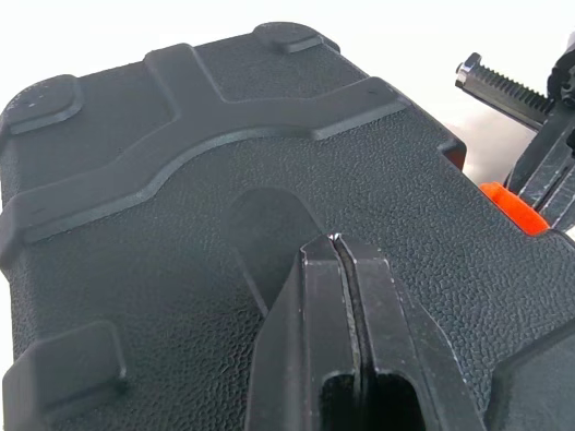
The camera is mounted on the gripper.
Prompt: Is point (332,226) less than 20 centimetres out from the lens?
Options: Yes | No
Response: Yes

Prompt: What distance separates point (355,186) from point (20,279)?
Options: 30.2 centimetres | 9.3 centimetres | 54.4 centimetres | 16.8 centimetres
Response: 9.3 centimetres

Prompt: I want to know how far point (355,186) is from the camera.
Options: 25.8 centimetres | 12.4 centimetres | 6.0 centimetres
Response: 12.4 centimetres

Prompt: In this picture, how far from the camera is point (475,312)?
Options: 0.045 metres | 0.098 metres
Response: 0.098 metres

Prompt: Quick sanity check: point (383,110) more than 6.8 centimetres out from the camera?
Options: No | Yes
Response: Yes

